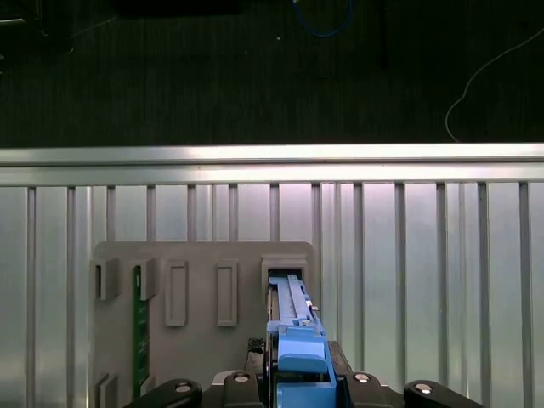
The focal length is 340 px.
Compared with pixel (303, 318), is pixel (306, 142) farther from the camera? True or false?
True.

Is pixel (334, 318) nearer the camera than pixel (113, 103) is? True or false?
True.

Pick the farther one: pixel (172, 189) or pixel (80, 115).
Pixel (80, 115).

